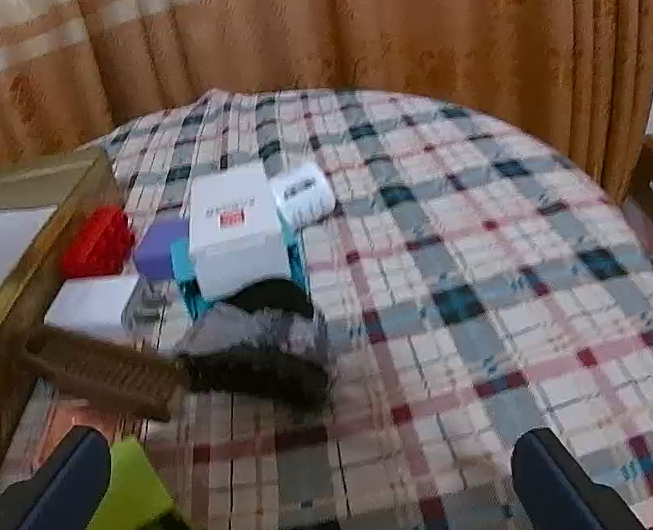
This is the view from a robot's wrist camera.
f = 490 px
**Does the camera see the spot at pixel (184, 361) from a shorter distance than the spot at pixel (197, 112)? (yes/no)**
Yes

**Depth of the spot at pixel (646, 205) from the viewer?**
Its depth is about 86.1 cm.

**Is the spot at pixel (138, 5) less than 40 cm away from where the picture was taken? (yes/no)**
No

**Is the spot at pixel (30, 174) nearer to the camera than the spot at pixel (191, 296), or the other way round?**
It's the spot at pixel (191, 296).

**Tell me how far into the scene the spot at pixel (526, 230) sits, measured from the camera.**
25.8 cm or so.

